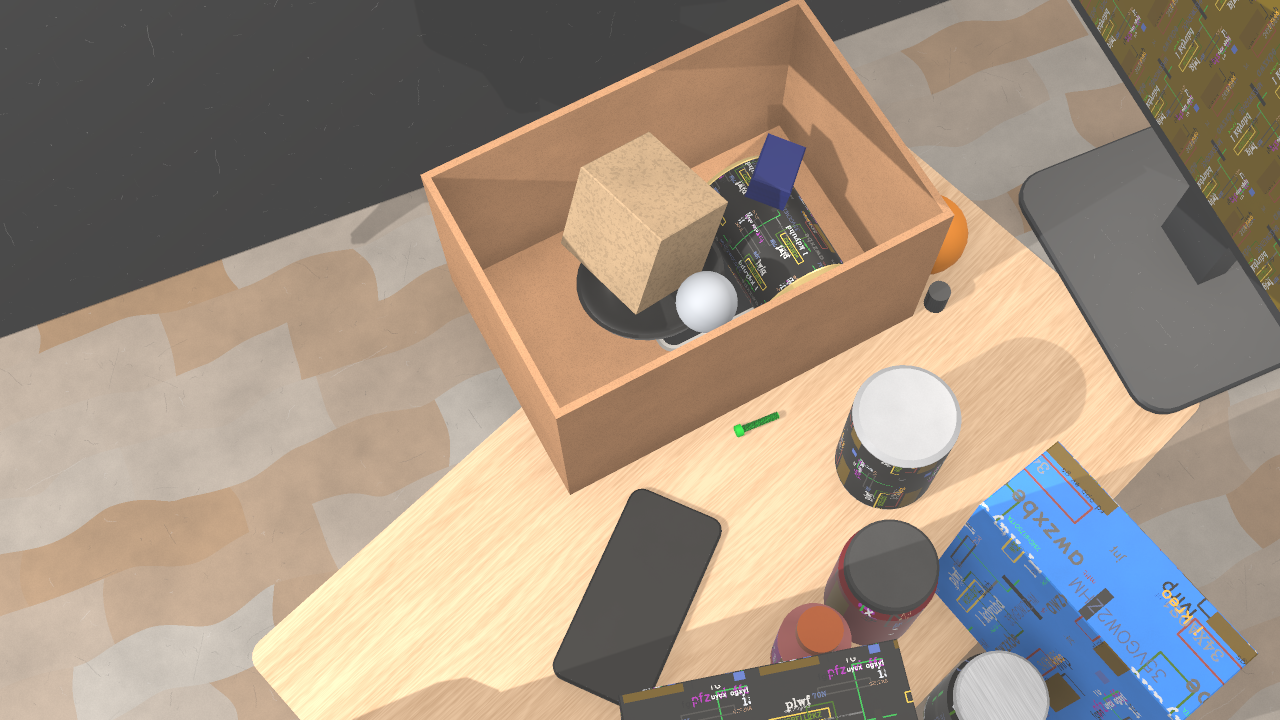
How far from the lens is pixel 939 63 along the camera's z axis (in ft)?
4.037

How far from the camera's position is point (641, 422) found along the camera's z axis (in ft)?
3.381

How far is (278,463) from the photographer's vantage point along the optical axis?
110.6 cm

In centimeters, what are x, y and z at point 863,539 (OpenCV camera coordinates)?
(14.6, 11.7, 96.2)

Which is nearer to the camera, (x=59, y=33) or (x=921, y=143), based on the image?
(x=59, y=33)

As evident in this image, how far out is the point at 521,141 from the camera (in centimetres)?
102.0

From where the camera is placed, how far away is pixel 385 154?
1430 mm

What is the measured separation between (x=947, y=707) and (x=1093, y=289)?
37.3cm

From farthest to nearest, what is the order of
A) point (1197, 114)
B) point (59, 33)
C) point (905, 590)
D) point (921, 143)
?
point (921, 143)
point (59, 33)
point (1197, 114)
point (905, 590)

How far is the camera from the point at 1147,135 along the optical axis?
119.1 centimetres

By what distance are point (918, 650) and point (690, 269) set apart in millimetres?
316

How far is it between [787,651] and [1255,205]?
1.449 feet

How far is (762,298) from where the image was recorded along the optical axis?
108.0 centimetres

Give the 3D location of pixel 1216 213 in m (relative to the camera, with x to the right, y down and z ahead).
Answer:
(0.414, -0.105, 1.060)

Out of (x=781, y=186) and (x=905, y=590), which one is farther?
(x=781, y=186)

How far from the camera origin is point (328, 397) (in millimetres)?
1125

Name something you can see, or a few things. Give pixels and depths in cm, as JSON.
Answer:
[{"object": "box", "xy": [1086, 599], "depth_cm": 86.4}, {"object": "cap", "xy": [937, 296], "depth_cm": 112.6}]

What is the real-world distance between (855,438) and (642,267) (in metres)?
0.186
